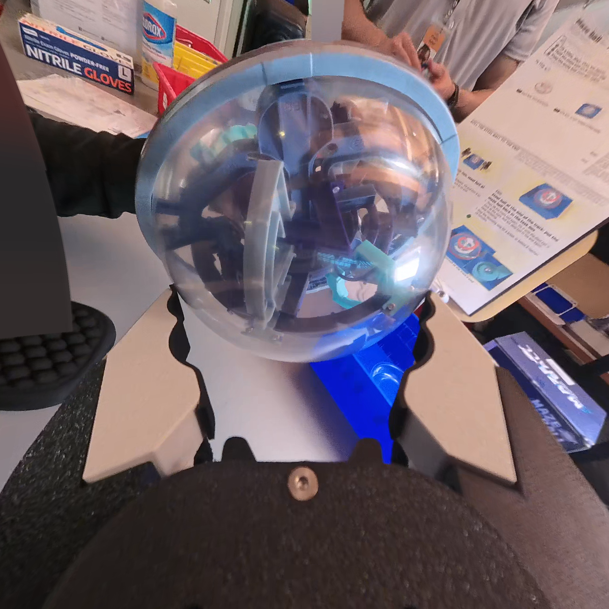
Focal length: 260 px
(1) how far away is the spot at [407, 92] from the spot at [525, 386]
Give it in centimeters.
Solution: 47.6 centimeters
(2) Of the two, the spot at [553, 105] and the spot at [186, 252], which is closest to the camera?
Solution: the spot at [186, 252]
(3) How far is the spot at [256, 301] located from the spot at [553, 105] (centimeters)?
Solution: 62.5 centimeters
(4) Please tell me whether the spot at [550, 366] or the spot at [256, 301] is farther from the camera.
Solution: the spot at [550, 366]
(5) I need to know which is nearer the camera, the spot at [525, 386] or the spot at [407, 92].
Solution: the spot at [407, 92]
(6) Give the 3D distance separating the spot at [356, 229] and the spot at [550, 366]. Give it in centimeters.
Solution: 57.0 centimeters
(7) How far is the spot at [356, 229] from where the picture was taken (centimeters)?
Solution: 9.5 centimeters
